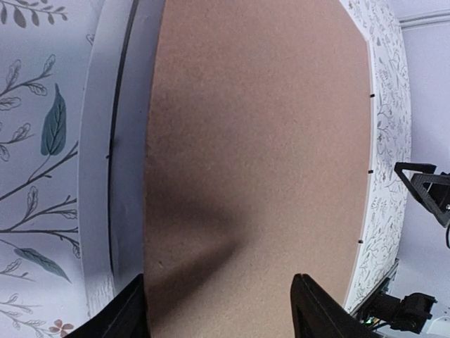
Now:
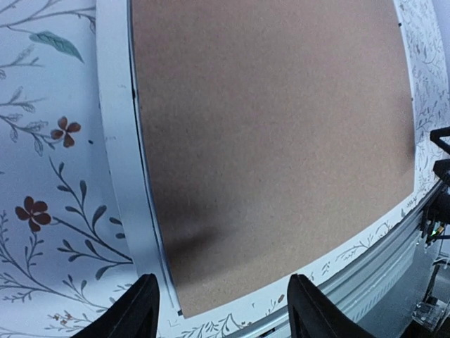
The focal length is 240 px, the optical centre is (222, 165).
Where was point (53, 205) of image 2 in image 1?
out of view
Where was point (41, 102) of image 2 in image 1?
[37, 308]
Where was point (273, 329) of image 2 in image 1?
out of view
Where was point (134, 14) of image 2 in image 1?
[115, 240]
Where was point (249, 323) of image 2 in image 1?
out of view
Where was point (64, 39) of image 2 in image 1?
[49, 260]
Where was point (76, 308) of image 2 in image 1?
out of view
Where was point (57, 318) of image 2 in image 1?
out of view
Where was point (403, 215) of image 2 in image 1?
hidden
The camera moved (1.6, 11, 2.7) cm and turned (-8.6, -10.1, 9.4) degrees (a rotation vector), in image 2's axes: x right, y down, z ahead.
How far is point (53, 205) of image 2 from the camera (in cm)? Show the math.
Match in image 1: out of view, so can't triangulate
Depth by eye ≈ 10.0 cm
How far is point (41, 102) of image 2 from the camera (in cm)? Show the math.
Match in image 1: (37, 308)
Lens distortion: too large to triangulate
Depth by eye ≈ 9.2 cm
